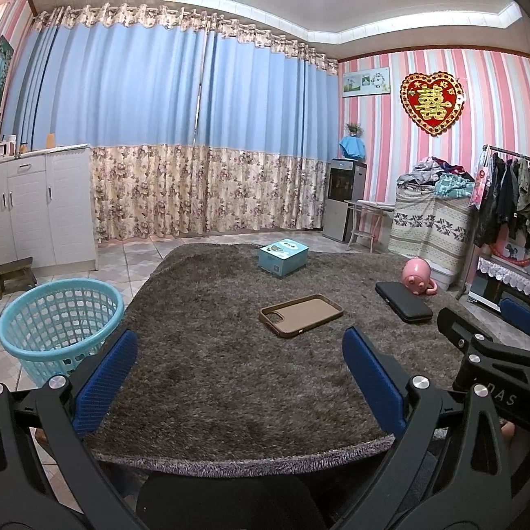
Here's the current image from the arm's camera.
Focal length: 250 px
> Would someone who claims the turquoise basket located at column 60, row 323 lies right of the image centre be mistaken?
yes
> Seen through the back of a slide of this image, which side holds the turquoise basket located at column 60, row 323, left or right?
right
